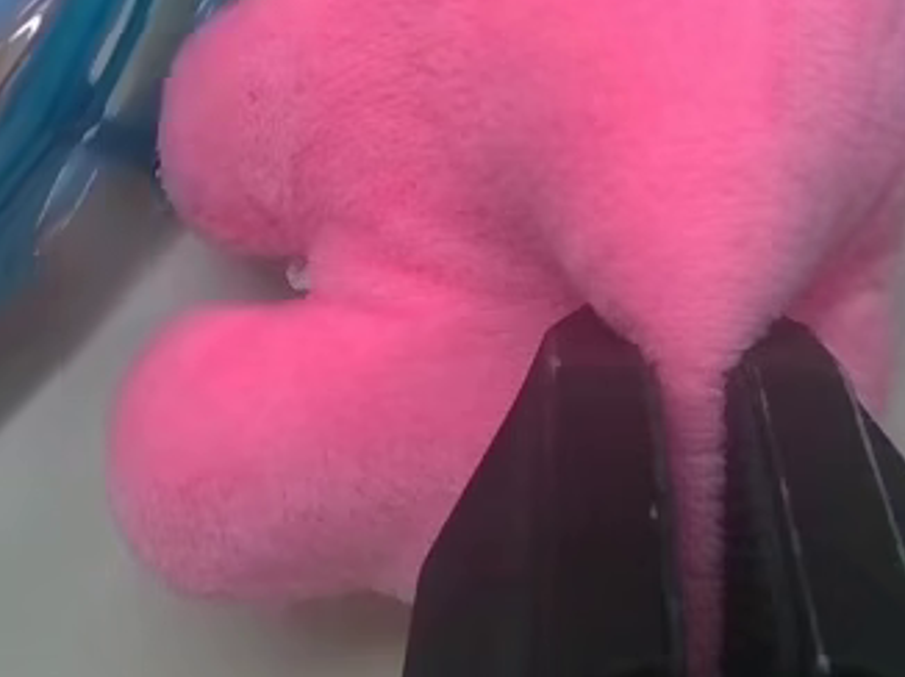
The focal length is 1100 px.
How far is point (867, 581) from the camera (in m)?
0.062
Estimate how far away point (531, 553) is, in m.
0.063
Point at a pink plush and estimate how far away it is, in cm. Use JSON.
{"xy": [609, 67], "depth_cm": 8.9}
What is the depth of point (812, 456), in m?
0.069
